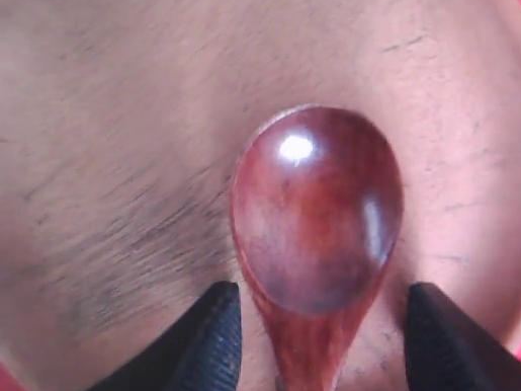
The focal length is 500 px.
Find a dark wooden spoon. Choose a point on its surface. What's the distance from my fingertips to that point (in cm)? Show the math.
Where the fingertips would meet: pixel (328, 319), depth ~ 12.0 cm
Dark wooden spoon: pixel (316, 211), depth ~ 11.1 cm
Forward = object depth - fingertip depth = 11.1 - 12.0 = -0.9 cm
Right of the fingertips ~ -0.3 cm
Down from the fingertips ~ -2.7 cm
Straight-line distance = sqrt(forward**2 + right**2 + down**2) = sqrt((-0.9)**2 + (-0.3)**2 + (-2.7)**2) = 2.9 cm
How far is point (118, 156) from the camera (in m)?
0.12
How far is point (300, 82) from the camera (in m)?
0.12
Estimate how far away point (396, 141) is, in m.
0.13
